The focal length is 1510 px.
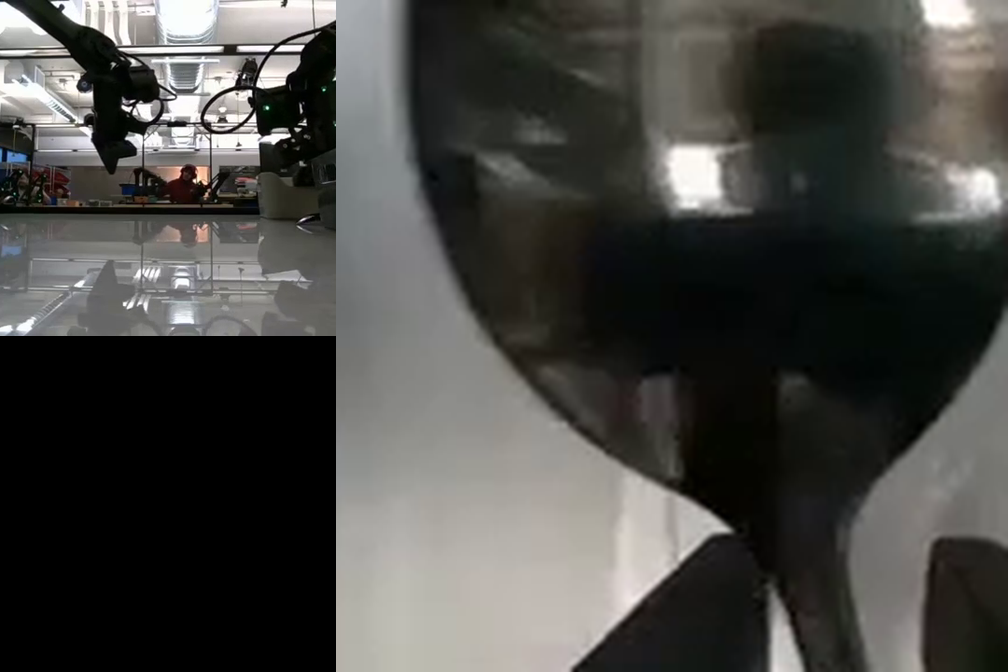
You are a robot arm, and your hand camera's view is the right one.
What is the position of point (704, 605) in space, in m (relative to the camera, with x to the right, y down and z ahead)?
(0.002, 0.016, 0.091)

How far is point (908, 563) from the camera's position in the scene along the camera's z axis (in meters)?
0.116

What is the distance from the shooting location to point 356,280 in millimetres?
120

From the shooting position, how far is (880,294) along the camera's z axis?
0.356 feet

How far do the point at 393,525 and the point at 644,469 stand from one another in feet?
0.079

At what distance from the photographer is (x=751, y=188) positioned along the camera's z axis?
0.352 ft

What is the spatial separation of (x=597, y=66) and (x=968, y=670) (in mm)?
48

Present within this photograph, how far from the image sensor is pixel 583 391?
0.114 m

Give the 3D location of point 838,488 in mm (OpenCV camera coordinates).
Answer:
(13, 12, 114)

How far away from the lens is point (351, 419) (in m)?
0.124

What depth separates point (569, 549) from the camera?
0.403 feet

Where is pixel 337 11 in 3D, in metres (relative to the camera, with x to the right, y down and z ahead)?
(-0.025, -0.024, 0.114)

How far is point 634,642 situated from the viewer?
0.086m

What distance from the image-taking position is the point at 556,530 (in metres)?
0.123
